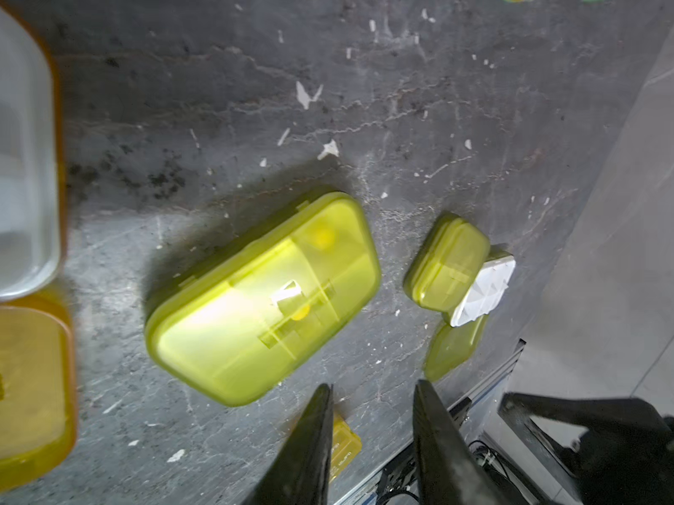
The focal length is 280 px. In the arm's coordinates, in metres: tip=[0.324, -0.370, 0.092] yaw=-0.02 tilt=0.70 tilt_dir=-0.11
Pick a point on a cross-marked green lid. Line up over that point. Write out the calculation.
Cross-marked green lid: at (451, 256)
Going straight down, the gripper lands at: (299, 311)
Error right in the image ~ 0.116 m
Error up in the image ~ -0.021 m (as if seen from straight overhead; perspective puts the point's pixel above the landing spot)
Image right, in the arm's axes = (cos(yaw), sin(yaw)) = (cos(-0.02), sin(-0.02)) = (1.000, -0.020)
Image up, in the arm's axes = (-sin(yaw), cos(yaw)) = (0.020, 1.000)
Move = error right * image right + error up * image up = 0.116 * (1.000, -0.020) + (-0.021) * (0.020, 1.000) = (0.116, -0.023) m
New position = tip + move = (0.324, -0.370) + (0.116, -0.023) = (0.440, -0.393) m
Length of the move = sqrt(0.116**2 + (-0.023)**2) = 0.118 m
Already lined up (within 0.02 m)? 0.118 >= 0.02, so no
